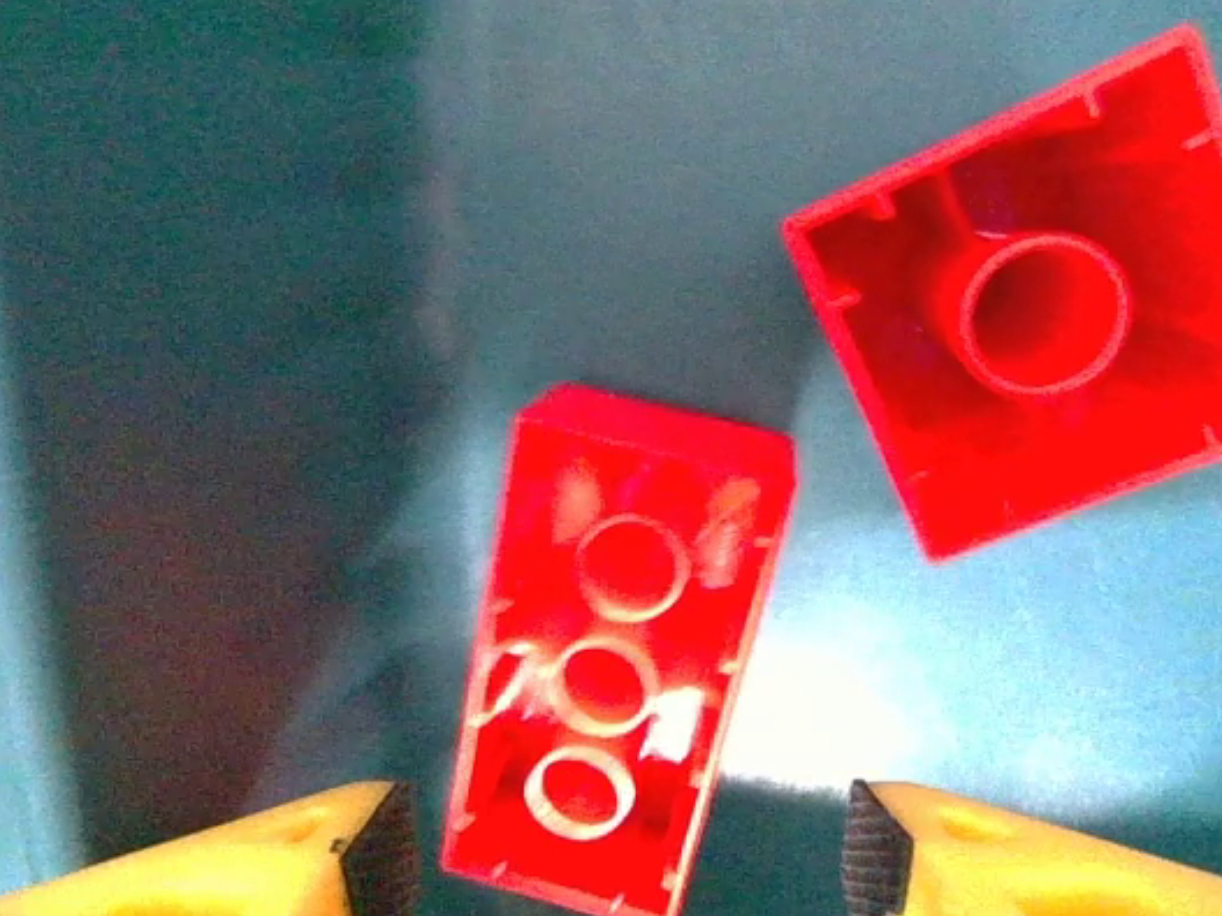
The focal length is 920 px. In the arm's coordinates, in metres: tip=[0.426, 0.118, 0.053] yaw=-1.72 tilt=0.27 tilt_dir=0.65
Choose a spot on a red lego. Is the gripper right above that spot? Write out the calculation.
Red lego: at (1051, 300)
Spot straight below the gripper: (665, 717)
Gap right in the picture ≈ 0.038 m
Gap up in the picture ≈ 0.053 m
Picture right, in the arm's axes = (cos(yaw), sin(yaw)) = (cos(-1.72), sin(-1.72)) = (-0.149, -0.989)
Picture up, in the arm's axes = (-sin(yaw), cos(yaw)) = (0.989, -0.149)
Move = gap right × picture right + gap up × picture up = 0.038 × (-0.149, -0.989) + 0.053 × (0.989, -0.149) = (0.047, -0.045) m
New position = tip + move = (0.426, 0.118) + (0.047, -0.045) = (0.473, 0.073) m
Length of the move = √(0.047² + (-0.045)²) = 0.065 m
Lined up (within 0.02 m)? 0.065 ≥ 0.02, so no
